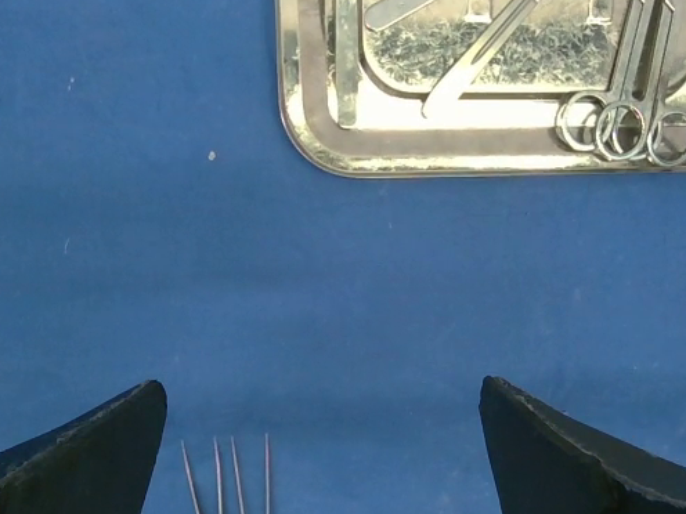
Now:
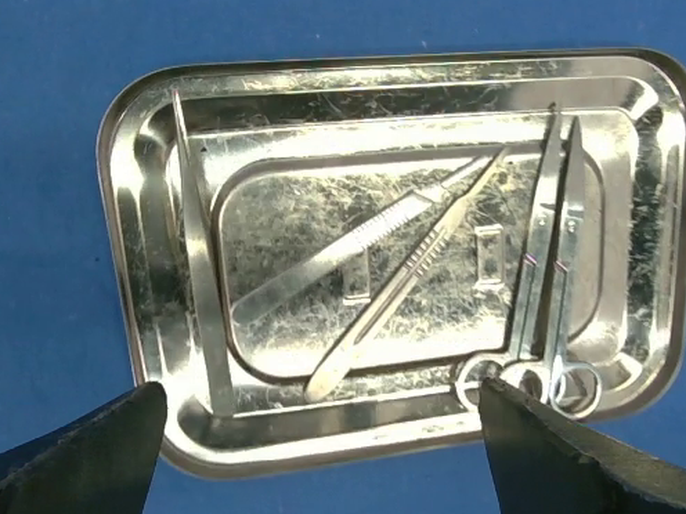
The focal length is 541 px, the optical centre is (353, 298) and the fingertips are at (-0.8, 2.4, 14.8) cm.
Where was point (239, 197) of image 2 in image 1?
out of view
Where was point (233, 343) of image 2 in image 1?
[363, 49]
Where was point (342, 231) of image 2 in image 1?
out of view
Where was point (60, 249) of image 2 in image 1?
out of view
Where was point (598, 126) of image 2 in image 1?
out of view
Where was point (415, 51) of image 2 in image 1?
out of view
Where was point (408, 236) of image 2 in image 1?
out of view
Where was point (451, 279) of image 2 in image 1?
[564, 12]
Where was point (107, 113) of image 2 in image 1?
out of view
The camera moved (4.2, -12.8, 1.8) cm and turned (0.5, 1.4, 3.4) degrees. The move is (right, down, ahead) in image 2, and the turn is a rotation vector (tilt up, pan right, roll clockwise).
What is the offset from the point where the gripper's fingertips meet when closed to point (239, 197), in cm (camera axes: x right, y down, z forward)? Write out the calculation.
In image 1: out of view, so can't triangulate
Depth by eye ≈ 21.2 cm
Right of the camera = (x - centre x) × depth / focal length = (239 - 353) × 21.2 / 541 = -4.5 cm
Down from the camera = (y - centre y) × depth / focal length = (197 - 298) × 21.2 / 541 = -4.0 cm
Offset = (right, down, depth) - fingertips = (-4.5, -4.0, 21.2) - (-0.8, 2.4, 14.8) = (-3.7, -6.4, 6.4) cm
Is that point where the fingertips would close? no
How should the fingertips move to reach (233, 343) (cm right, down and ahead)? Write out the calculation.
In image 1: (363, 49)
Lens distortion: small
Without the rotation = (363, 49) rotated by (-0.5, -1.4, -3.4) degrees = (335, 55)
Shift in y = 55 - 343 = -288 px
Pixels from centre = 55 - 298 = -243 px
Depth = (focal length × move down - pixels from centre × move ahead) / shift = (541 × (-12.8) - (-243) × 1.8) / (-288) = (-6924.8 - (-437.4)) / (-288) = -6487.4 / (-288) = 22.5 cm
Right of the camera = (x - centre x) × depth / focal length = (233 - 353) × 22.5 / 541 = -5.0 cm
Down from the camera = (y - centre y) × depth / focal length = (343 - 298) × 22.5 / 541 = 1.9 cm
Offset = (right, down, depth) - fingertips = (-5.0, 1.9, 22.5) - (-0.8, 2.4, 14.8) = (-4.2, -0.5, 7.7) cm
Is that point where the fingertips would close? no
